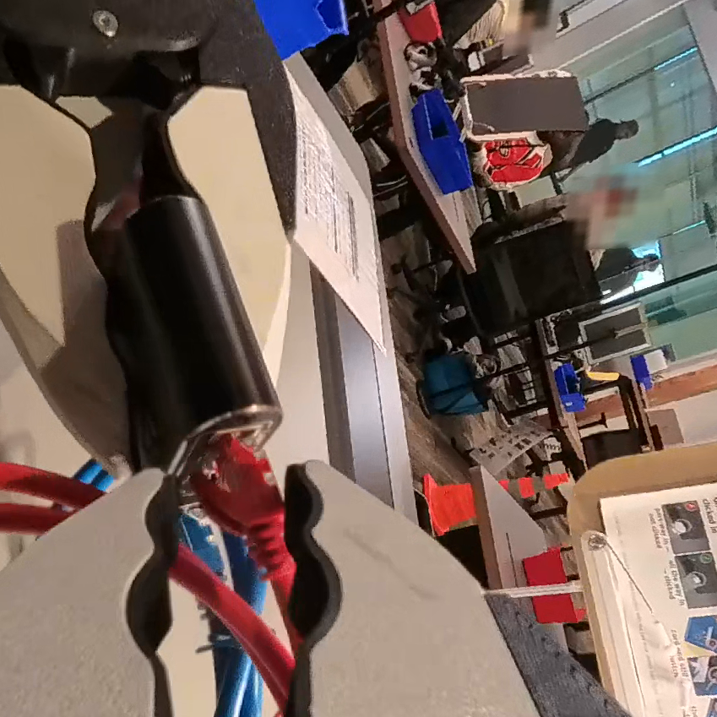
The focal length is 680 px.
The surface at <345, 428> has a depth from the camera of 59 centimetres.
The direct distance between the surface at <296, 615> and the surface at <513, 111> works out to 315 centimetres.
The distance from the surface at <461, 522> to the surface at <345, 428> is 326 centimetres.
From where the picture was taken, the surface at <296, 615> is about 10 centimetres away.
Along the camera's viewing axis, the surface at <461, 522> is 369 centimetres out.
